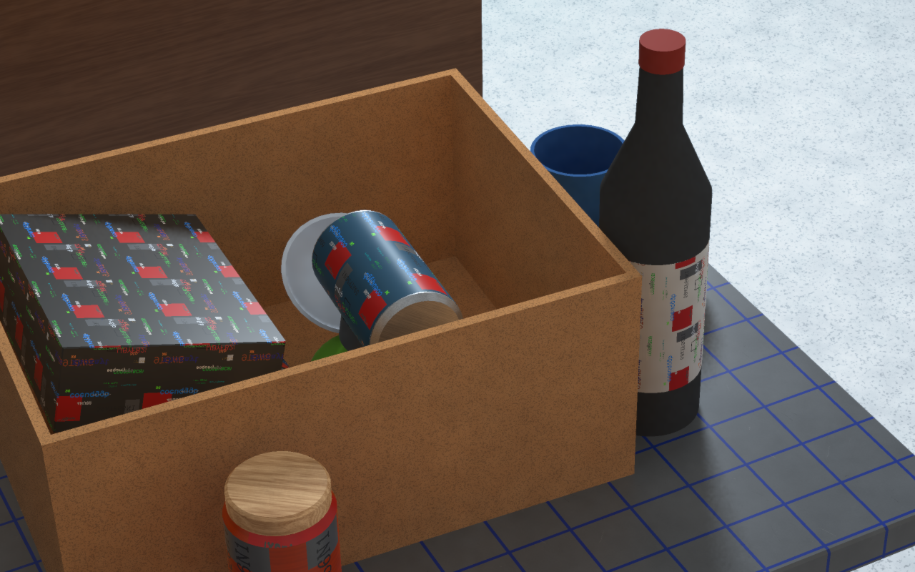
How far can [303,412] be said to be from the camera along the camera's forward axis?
129.7cm

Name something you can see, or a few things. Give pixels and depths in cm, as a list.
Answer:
- bottle (663, 236): 138.3 cm
- box (126, 313): 133.5 cm

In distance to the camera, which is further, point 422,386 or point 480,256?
point 480,256

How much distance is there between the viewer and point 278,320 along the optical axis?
1601 millimetres

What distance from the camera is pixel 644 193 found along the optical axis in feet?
4.508

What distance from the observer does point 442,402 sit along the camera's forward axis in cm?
134.1

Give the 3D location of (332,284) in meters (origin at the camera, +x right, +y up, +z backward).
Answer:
(-0.084, 0.001, -1.398)

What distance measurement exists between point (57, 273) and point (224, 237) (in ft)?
0.699

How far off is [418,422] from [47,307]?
24.8cm

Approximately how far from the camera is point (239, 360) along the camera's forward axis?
1329 mm

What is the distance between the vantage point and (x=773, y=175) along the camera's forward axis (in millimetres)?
3091

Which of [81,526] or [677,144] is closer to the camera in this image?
[81,526]

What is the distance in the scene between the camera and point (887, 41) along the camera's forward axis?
134.32 inches

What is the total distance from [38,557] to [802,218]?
5.915 feet

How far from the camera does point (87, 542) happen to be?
1281mm

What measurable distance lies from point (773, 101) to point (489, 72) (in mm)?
457

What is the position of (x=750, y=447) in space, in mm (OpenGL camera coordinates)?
(208, -114, -1474)

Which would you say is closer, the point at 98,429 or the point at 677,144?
the point at 98,429
